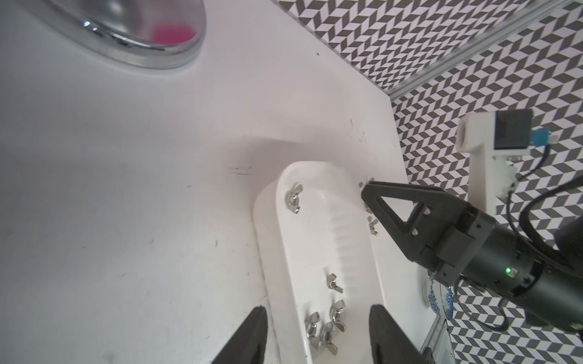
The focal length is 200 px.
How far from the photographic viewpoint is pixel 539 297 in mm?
168

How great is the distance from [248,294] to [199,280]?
0.180 feet

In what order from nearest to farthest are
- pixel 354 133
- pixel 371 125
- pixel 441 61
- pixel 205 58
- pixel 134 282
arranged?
pixel 134 282, pixel 205 58, pixel 354 133, pixel 371 125, pixel 441 61

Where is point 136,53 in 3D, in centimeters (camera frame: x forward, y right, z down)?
(18.2, -15.2, -11.7)

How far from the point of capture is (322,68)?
0.424 m

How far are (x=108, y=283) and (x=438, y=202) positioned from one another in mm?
274

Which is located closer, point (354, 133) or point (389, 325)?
point (389, 325)

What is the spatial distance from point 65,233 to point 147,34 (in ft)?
0.546

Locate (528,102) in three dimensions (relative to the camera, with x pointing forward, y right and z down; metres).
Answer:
(0.535, 0.583, -0.224)

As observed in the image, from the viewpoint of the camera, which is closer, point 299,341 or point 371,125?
point 299,341

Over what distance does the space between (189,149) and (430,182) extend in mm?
727

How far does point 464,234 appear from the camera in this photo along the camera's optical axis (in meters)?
0.163

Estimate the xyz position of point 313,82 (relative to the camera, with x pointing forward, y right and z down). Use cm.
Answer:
(39.8, 1.5, -20.1)

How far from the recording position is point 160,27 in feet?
0.629

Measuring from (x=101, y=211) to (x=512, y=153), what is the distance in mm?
334

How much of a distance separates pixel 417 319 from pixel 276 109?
1.834 ft

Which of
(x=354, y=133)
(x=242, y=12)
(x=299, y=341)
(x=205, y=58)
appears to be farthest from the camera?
(x=354, y=133)

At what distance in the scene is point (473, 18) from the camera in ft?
1.656

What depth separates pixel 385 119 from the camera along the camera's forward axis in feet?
2.054

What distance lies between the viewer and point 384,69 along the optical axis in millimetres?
602

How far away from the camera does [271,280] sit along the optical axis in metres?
0.224

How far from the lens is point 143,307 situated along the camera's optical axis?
16.2 centimetres

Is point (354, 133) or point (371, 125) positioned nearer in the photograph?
point (354, 133)
